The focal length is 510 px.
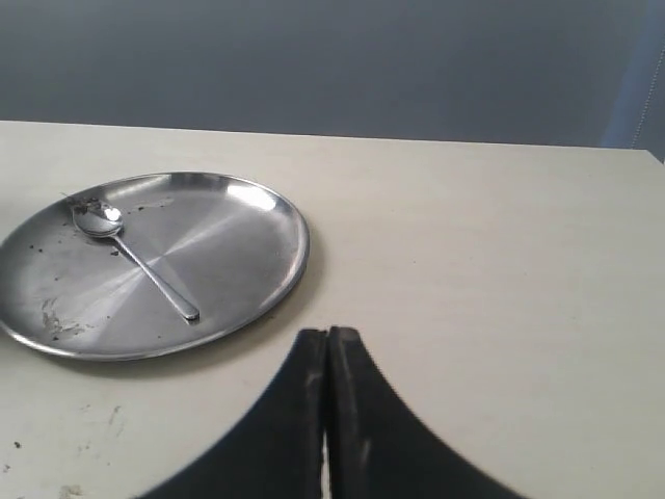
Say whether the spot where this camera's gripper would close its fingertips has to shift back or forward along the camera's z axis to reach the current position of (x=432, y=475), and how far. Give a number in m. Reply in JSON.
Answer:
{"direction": "back", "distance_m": 0.056}

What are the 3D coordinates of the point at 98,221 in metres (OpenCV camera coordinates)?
(-0.218, -0.004, 0.482)

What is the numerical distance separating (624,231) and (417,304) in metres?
0.241

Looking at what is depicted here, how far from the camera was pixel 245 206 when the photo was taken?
51.4cm

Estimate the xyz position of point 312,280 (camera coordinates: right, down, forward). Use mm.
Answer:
(-16, 45, 430)

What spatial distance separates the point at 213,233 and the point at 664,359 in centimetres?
37.2

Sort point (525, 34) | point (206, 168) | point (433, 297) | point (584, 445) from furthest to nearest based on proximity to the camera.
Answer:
1. point (525, 34)
2. point (206, 168)
3. point (433, 297)
4. point (584, 445)

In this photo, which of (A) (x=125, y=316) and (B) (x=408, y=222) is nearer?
(A) (x=125, y=316)

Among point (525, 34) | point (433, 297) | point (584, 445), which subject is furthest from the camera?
point (525, 34)

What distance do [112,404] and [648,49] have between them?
36.76 inches

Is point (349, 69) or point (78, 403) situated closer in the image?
point (78, 403)

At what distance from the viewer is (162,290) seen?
16.13 inches

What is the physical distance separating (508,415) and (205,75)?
79.5 centimetres

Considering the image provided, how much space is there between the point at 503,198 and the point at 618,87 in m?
0.500

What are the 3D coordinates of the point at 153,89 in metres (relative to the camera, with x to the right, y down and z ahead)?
(-0.327, -0.250, 0.946)

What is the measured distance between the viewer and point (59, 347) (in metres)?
0.350

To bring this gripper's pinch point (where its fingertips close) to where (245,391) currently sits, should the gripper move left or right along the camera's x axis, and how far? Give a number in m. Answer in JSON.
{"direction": "left", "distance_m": 0.055}

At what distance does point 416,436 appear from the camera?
7.4 cm

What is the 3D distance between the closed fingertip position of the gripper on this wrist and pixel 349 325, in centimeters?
26.9

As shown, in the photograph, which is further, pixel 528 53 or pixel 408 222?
pixel 528 53

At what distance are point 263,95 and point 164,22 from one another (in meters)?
0.201

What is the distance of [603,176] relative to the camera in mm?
598

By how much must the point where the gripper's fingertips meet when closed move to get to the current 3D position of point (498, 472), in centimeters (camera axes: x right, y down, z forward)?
(9.4, 10.6, 17.0)

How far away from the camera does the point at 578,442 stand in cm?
30.7

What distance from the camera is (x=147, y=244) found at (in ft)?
1.516

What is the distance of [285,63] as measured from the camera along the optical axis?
908 mm

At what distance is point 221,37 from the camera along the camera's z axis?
0.887m
